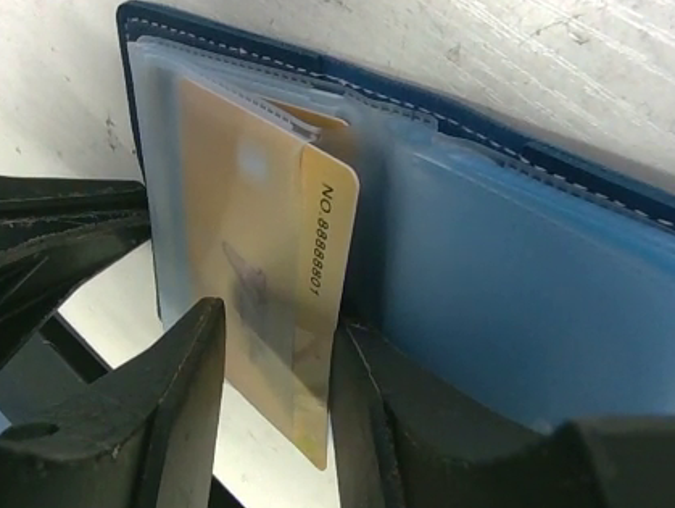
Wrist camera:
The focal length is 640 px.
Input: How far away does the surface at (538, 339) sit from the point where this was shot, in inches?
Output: 4.3
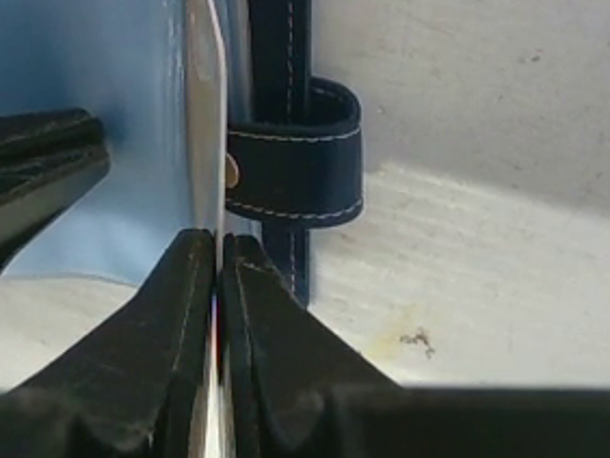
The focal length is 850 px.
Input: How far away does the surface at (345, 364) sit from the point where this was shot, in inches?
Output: 3.5
